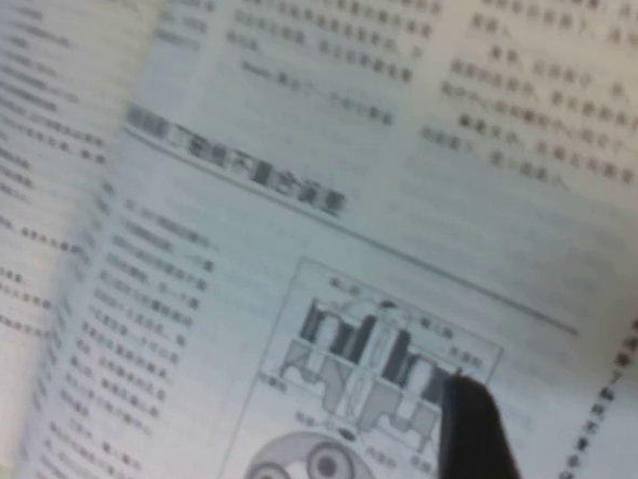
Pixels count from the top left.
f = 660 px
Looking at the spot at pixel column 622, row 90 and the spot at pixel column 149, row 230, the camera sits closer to the spot at pixel column 622, row 90.
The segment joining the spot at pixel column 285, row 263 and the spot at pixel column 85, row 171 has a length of 9 centimetres.
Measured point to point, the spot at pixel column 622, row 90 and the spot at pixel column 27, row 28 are 18 centimetres apart.
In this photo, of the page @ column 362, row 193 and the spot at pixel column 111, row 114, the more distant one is the spot at pixel column 111, row 114.
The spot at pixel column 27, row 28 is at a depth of 22 centimetres.
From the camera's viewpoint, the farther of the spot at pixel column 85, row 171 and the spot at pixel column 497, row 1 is the spot at pixel column 85, row 171.
